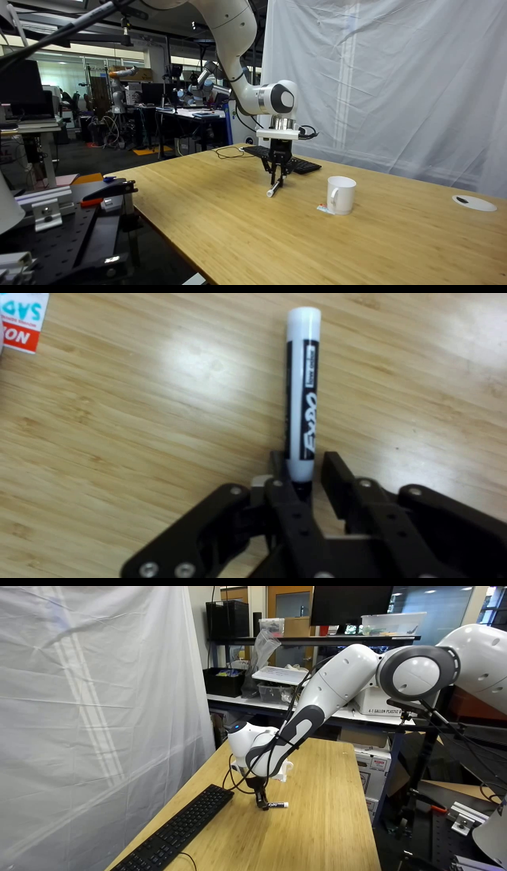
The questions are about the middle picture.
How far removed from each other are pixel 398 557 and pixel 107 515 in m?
0.16

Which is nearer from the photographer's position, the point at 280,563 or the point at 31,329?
the point at 280,563

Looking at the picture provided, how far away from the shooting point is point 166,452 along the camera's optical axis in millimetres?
167

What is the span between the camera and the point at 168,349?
162 mm

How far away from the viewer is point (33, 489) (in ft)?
0.56

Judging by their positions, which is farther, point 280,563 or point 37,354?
point 37,354

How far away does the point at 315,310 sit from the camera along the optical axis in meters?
0.14

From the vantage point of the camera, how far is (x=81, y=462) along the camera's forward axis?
168 mm

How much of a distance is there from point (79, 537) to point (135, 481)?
48 millimetres

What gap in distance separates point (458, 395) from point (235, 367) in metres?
0.13

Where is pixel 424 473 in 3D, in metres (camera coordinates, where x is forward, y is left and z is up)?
(0.165, -0.097, -0.021)

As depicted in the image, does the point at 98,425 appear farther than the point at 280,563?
Yes

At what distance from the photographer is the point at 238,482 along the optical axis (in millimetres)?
167

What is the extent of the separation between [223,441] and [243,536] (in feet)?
0.20

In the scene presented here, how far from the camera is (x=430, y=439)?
0.540ft

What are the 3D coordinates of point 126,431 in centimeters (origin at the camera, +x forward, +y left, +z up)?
(16.6, 7.2, 0.3)

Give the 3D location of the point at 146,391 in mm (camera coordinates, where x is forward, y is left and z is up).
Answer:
(164, 60, 25)

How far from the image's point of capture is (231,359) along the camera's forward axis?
16.2 cm

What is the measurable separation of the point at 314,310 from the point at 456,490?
0.421 feet

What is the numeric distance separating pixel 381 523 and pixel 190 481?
10.7 cm

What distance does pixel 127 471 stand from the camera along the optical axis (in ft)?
0.55
